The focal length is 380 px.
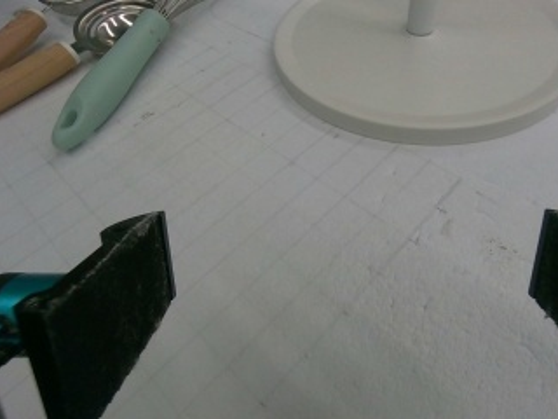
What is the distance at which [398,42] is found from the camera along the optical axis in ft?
0.830

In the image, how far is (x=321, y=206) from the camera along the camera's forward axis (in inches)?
7.60

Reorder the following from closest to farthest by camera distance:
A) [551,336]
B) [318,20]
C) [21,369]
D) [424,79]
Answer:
[551,336] < [21,369] < [424,79] < [318,20]

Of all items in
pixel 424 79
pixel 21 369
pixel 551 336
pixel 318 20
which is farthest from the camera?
pixel 318 20

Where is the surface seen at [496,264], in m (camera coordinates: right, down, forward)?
(0.096, 0.024, 0.160)

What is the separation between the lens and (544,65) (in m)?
0.216

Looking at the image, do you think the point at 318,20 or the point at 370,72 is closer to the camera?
the point at 370,72

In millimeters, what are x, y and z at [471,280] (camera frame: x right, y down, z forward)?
(84, 31, 158)

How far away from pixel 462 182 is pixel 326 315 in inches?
3.93

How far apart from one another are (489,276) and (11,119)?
31.3 cm

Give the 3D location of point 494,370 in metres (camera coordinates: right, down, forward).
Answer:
(0.081, 0.061, 0.136)

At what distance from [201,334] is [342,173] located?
0.351 feet

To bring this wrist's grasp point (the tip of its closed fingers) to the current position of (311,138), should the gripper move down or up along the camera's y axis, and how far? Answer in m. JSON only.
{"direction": "up", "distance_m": 0.048}

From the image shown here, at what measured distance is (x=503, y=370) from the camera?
0.135 meters

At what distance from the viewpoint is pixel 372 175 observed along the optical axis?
200 mm

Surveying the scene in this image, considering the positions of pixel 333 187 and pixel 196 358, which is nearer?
pixel 196 358

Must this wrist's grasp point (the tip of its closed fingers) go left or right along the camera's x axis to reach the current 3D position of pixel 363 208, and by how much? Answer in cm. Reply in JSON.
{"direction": "right", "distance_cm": 2.4}

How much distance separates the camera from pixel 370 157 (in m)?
0.208

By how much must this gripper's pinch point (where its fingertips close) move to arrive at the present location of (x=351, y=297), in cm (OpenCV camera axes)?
(1.3, 3.2, 5.0)

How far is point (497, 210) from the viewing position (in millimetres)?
176

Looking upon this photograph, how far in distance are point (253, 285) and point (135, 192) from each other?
0.092 m

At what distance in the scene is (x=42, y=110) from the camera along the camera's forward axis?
0.278m

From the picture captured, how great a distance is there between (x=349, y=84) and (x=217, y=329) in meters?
0.162

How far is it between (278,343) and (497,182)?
135 mm

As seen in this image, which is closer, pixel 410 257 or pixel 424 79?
pixel 410 257

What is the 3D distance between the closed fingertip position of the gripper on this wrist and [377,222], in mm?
77

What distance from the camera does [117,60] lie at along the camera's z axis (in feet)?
0.860
